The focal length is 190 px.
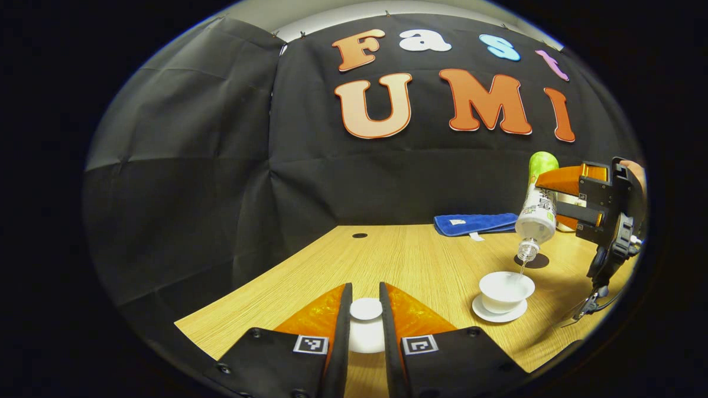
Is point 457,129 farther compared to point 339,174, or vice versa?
point 339,174

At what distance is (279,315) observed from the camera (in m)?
0.240

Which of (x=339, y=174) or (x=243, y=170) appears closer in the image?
(x=243, y=170)

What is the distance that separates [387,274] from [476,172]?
0.568 m

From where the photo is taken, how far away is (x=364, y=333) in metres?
0.081

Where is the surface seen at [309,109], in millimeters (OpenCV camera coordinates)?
(-213, -478, 782)

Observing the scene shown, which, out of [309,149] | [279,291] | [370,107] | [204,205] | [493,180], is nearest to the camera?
[279,291]

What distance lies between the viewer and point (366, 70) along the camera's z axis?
67.3 centimetres

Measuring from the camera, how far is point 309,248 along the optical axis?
0.596 m

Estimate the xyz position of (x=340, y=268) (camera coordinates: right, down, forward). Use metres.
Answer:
(-0.036, 0.197, 0.444)

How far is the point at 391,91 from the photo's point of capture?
669 mm

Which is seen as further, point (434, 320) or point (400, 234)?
point (400, 234)

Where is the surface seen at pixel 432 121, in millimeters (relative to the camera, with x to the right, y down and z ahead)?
(309, -355, 649)

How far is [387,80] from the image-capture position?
65.6 centimetres

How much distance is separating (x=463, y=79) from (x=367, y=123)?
0.484 meters

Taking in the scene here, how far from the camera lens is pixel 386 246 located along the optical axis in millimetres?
589

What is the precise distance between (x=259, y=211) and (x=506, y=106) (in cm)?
111.9

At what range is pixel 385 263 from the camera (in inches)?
18.27

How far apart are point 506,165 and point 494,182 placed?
0.097 meters

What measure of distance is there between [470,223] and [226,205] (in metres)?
0.881

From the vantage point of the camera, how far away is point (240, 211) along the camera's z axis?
599 mm

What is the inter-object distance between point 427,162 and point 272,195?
2.242 feet

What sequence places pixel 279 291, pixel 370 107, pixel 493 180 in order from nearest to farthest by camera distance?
pixel 279 291
pixel 493 180
pixel 370 107
